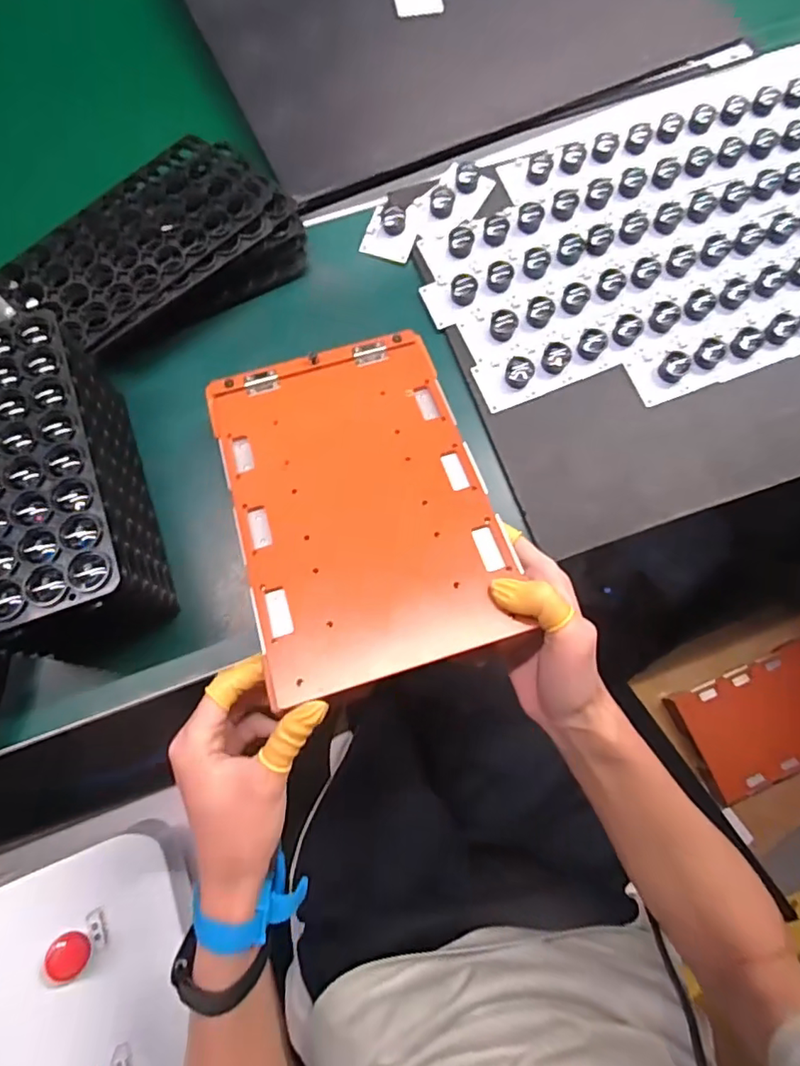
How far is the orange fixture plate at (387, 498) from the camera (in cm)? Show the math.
Endpoints: (317, 352), (404, 671)
Actual size: about 22.2 cm
Size in the image = sqrt((404 - 317)^2 + (671 - 352)^2) = 331 px
Focal length: about 560 px
Distance = focal length * actual size / size in the image = 560 * 22.2 / 331 = 37.6 cm
